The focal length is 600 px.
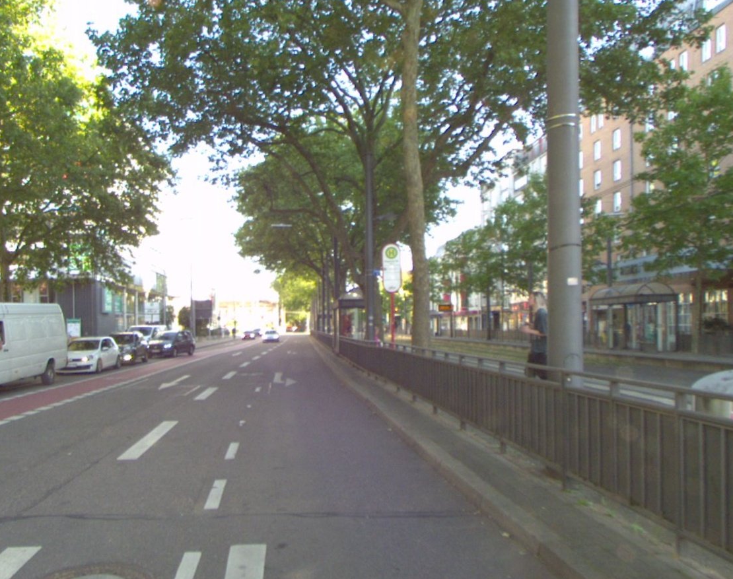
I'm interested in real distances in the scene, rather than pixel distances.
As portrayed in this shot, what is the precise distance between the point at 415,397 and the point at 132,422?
5073 mm

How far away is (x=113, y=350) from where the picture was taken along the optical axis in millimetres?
23859

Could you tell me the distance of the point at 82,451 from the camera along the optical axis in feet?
25.5

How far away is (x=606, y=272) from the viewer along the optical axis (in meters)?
40.4

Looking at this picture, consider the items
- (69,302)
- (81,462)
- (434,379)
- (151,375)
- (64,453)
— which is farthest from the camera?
(69,302)

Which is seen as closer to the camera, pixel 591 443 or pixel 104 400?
pixel 591 443

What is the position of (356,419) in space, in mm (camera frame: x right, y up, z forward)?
(-267, -2306, 10615)

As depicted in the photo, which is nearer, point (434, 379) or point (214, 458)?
point (214, 458)

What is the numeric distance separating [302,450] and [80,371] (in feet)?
54.8

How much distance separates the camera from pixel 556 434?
5294mm

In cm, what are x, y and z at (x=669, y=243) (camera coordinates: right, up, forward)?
(1264, 185, 2906)

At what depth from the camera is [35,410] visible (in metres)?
11.8

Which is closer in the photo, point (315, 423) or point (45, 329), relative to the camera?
point (315, 423)

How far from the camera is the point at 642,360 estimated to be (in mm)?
25381

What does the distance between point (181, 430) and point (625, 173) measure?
5537cm

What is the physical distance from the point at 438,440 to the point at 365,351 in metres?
9.02

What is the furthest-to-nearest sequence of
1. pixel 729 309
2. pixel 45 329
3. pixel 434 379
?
pixel 729 309
pixel 45 329
pixel 434 379

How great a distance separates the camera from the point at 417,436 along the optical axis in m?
8.29

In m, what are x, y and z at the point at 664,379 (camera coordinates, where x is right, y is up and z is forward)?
(8.62, -2.77, 19.74)

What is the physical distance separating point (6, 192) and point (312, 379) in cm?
1685

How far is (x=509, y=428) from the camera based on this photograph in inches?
248

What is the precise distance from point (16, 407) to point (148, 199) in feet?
85.1

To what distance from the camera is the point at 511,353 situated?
3473cm
